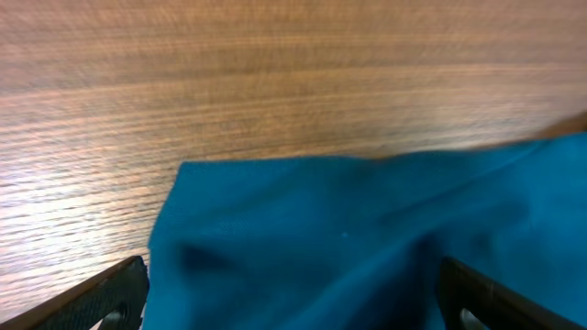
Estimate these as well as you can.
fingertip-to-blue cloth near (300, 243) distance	4.6 centimeters.
